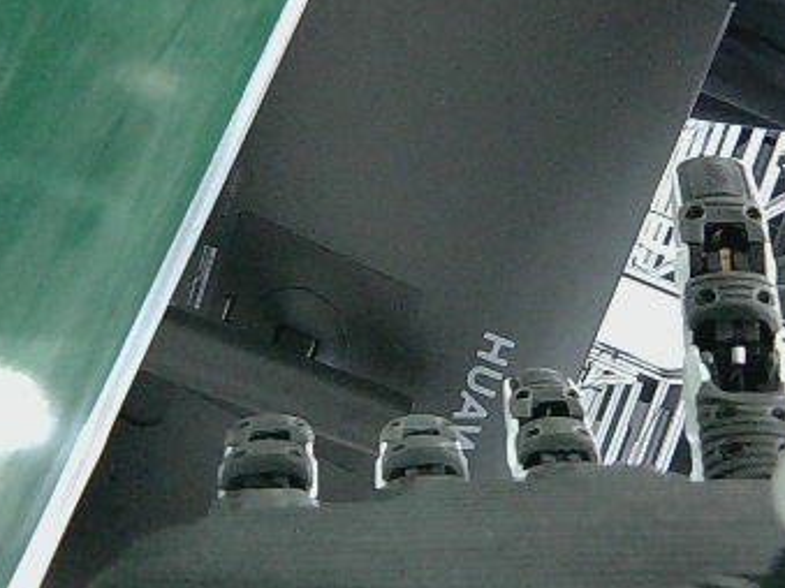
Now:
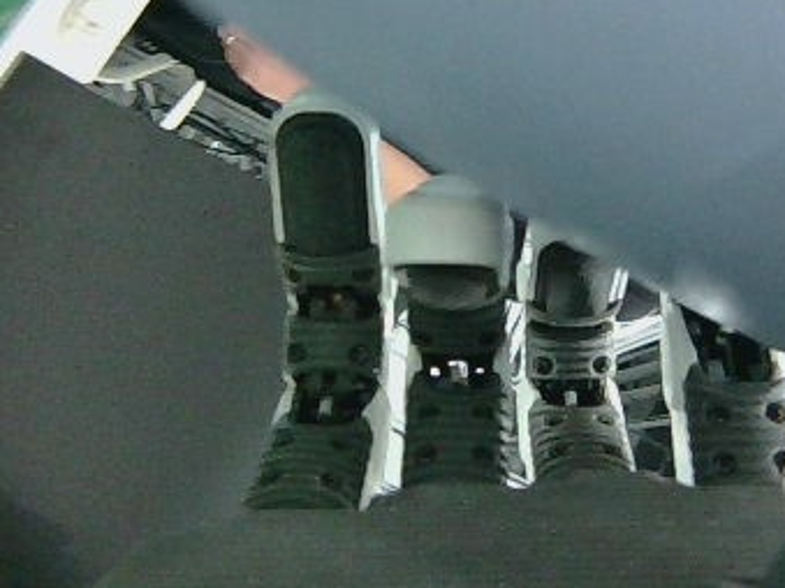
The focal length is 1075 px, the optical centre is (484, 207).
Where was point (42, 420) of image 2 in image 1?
[385, 193]
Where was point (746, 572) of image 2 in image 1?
on the gripper
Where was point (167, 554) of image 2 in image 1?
on the gripper
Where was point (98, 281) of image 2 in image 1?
[421, 59]
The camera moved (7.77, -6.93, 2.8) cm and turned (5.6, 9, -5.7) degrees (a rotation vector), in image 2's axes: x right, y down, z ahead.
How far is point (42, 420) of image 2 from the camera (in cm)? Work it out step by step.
Same point in image 1: (385, 193)
Lens distortion: small
Corrected for the turn = (385, 193) rotated by (-5.6, -9, 5.7) degrees = (207, 281)
Parallax in x = 207 - 42 = 165 px
Pixels from centre = 207 - 484 = -277 px
Depth = (focal length * move right - pixels from centre * move ahead) / parallax = (1075 * 7.77 - (-277) * 2.8) / 165 = (8352.75 - (-775.6)) / 165 = 9128.35 / 165 = 55.3 cm
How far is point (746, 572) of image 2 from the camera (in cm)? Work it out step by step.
Same point in image 1: it moves with the camera, so can't triangulate
Depth: about 8.1 cm
